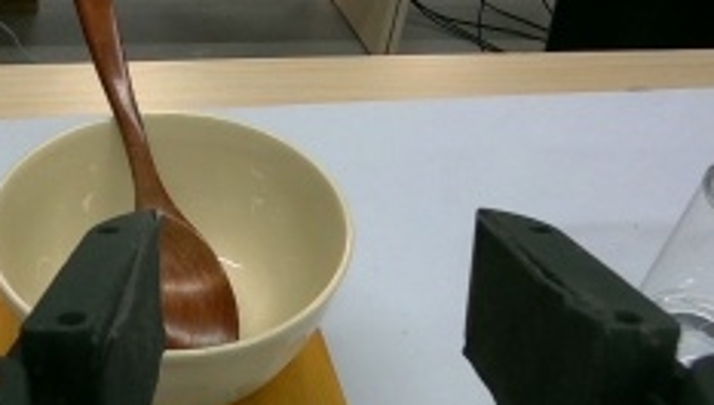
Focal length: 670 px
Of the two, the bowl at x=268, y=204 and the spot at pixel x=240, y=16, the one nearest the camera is the bowl at x=268, y=204.
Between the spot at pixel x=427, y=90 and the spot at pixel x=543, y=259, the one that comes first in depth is the spot at pixel x=543, y=259.
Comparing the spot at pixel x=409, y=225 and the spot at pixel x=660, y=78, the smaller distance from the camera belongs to the spot at pixel x=409, y=225.
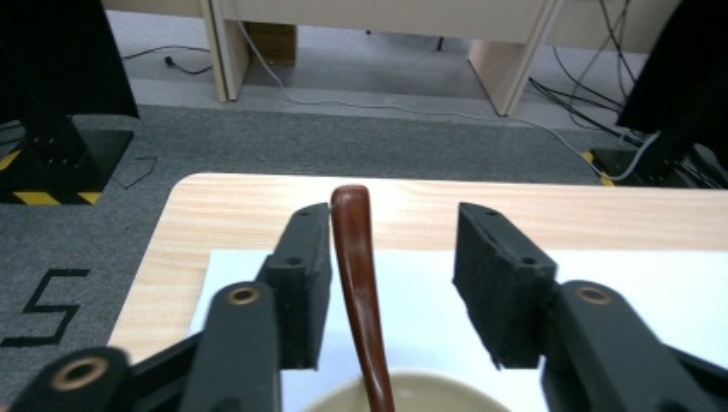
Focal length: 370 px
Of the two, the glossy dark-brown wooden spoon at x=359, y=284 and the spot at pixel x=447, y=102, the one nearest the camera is the glossy dark-brown wooden spoon at x=359, y=284.
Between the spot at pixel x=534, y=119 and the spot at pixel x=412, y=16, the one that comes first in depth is the spot at pixel x=412, y=16.
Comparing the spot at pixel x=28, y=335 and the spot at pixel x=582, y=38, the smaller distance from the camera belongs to the spot at pixel x=28, y=335.
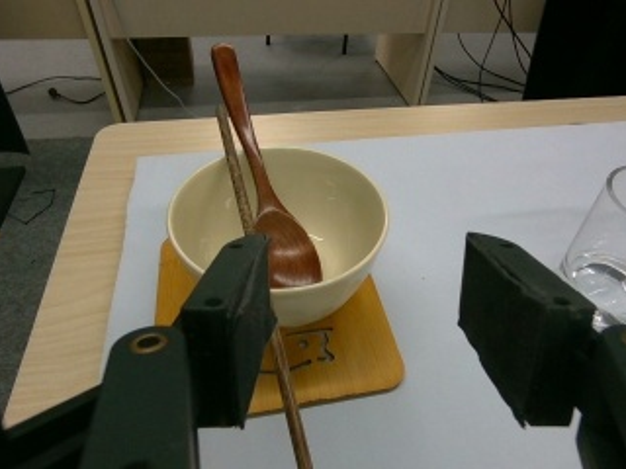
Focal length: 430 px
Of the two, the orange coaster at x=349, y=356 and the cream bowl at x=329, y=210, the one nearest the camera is the orange coaster.
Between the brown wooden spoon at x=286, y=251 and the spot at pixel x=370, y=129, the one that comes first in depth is the brown wooden spoon at x=286, y=251.
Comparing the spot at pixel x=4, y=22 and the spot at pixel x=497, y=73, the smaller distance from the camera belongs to the spot at pixel x=4, y=22.
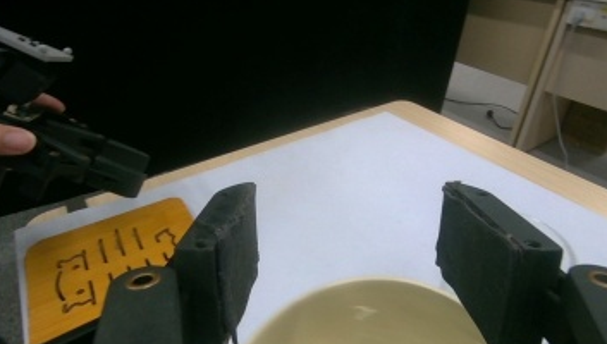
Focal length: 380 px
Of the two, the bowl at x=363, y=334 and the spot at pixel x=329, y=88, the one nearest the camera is the bowl at x=363, y=334.
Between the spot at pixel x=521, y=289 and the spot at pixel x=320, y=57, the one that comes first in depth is the spot at pixel x=521, y=289.
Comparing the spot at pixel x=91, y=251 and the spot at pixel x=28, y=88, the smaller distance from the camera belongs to the spot at pixel x=28, y=88.
